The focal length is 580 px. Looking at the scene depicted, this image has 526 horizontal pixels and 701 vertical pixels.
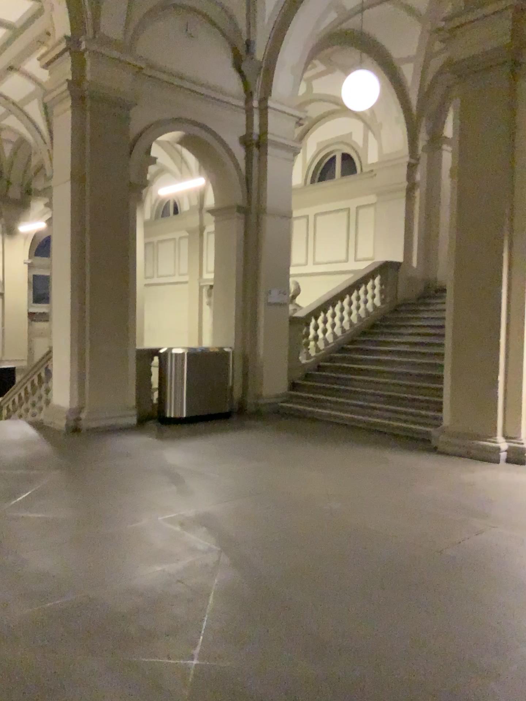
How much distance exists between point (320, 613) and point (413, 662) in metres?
0.50

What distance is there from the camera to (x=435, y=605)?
113 inches

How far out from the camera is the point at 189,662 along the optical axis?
2.36m

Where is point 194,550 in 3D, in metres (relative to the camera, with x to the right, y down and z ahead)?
(-0.40, 1.24, 3.49)

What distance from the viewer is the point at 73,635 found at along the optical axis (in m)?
2.53

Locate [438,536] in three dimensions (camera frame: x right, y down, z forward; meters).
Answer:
(1.14, 1.26, 3.79)

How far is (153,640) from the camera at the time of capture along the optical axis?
251 centimetres

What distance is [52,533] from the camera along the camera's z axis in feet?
12.2

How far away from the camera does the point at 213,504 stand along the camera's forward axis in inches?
172

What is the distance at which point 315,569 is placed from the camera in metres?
3.26

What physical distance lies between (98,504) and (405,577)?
7.50ft

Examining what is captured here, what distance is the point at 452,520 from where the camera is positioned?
4.10m

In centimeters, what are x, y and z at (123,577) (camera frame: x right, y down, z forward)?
(-74, 125, 311)

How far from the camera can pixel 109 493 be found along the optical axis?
15.0 feet
